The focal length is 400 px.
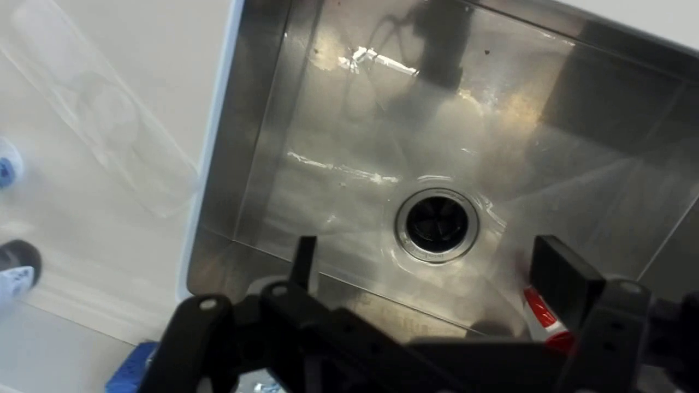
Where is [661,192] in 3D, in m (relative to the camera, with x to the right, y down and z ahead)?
(0.391, -0.007, 0.505)

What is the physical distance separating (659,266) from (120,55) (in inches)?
26.89

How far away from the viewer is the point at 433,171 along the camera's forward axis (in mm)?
545

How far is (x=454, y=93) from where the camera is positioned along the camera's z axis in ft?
1.65

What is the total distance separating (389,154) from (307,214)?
15.3 centimetres

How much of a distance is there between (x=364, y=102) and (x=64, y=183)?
358 millimetres

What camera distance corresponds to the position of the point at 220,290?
527 mm

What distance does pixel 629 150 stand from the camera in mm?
494

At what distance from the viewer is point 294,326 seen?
0.10 meters

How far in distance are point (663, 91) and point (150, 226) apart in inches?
23.73

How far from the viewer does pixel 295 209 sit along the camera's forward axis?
599 millimetres

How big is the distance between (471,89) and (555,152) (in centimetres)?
13.5

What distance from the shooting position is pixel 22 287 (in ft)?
1.49

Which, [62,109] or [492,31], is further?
[492,31]

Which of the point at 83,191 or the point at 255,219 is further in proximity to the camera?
the point at 255,219

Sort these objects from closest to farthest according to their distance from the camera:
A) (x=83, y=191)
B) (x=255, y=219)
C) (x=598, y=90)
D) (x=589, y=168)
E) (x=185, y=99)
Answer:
(x=185, y=99), (x=83, y=191), (x=598, y=90), (x=589, y=168), (x=255, y=219)

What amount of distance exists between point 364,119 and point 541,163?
0.24 m

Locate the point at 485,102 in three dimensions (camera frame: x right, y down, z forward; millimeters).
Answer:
(167, -119, 499)

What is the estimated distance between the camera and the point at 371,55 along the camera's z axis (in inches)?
19.72

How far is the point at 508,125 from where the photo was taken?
0.51 meters

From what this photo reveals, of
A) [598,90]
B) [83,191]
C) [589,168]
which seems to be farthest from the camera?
[589,168]

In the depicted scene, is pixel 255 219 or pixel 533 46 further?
pixel 255 219

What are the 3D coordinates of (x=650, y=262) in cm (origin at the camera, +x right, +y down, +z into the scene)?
(40.1, 8.5, 53.7)
